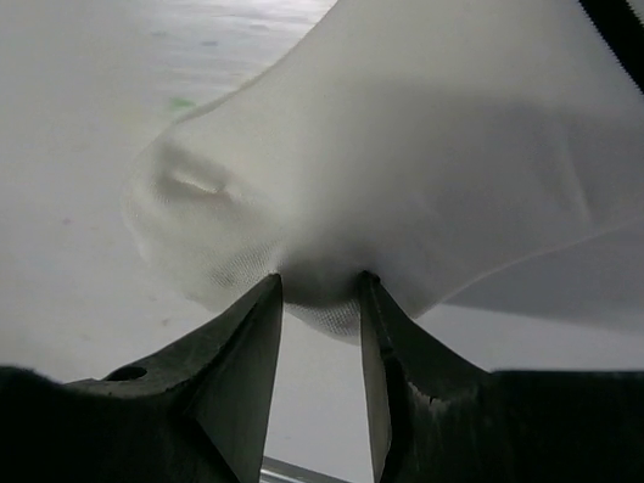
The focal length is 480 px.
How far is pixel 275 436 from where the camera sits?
9.79 inches

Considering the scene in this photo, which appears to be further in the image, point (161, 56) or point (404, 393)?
point (161, 56)

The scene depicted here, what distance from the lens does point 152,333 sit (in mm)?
212

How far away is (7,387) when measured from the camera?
35 mm

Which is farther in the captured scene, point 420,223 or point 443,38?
point 420,223

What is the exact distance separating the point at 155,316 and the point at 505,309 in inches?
5.44

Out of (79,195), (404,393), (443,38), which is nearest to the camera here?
(404,393)

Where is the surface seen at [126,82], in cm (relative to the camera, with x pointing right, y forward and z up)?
(-5.1, 12.5, 4.2)

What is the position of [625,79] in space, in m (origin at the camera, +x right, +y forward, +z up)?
(0.064, 0.097, 0.034)

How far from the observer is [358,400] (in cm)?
20.1

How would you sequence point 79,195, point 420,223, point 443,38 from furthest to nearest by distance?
1. point 79,195
2. point 420,223
3. point 443,38

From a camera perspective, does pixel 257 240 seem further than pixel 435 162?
Yes

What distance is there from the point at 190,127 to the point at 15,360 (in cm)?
22.2

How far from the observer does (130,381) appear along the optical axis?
0.071m

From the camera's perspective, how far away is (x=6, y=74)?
135 millimetres

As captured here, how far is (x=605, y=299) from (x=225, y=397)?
0.106 metres

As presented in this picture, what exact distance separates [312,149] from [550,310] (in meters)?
0.083

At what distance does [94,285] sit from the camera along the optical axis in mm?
198

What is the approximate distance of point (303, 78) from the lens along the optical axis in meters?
0.118

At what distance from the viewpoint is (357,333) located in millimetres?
165

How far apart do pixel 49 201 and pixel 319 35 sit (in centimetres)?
11.7

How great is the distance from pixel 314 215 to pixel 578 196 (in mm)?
70

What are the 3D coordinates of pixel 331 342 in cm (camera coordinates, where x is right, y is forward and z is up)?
(0.4, 17.8, -3.7)
